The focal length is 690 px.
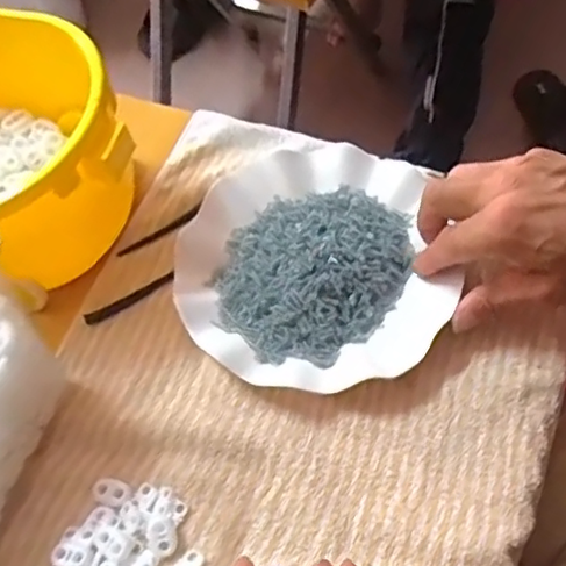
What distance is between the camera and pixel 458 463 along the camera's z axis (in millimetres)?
383

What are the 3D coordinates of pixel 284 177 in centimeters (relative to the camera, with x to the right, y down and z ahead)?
(0.3, -7.1, 49.9)

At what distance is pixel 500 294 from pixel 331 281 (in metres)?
0.10

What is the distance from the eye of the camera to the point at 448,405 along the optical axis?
0.40 m

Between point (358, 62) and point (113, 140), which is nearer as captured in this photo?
point (113, 140)

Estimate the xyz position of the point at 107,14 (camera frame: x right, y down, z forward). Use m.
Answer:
(-0.334, -0.517, 1.520)

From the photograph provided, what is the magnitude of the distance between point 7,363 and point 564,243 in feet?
0.99

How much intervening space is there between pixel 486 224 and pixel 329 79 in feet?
3.39

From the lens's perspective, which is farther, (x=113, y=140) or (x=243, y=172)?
(x=243, y=172)

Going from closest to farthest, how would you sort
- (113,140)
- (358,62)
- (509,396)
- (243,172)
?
(509,396) → (113,140) → (243,172) → (358,62)

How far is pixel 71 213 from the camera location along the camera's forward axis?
1.643 ft

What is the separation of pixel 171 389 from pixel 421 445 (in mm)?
160

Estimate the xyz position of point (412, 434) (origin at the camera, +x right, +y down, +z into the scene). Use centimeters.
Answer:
(7.7, 9.1, 39.7)

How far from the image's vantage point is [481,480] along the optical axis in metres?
0.37

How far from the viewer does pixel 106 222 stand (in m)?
0.51

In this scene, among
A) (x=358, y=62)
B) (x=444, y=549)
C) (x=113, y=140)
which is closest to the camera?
(x=444, y=549)

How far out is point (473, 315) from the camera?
1.344 ft

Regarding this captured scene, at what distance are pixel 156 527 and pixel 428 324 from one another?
0.20 m

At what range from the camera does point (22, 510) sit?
0.42m

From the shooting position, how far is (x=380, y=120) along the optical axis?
1399 mm

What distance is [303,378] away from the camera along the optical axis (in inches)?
15.97

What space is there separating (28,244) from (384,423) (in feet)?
0.85

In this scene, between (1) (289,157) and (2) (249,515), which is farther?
(1) (289,157)
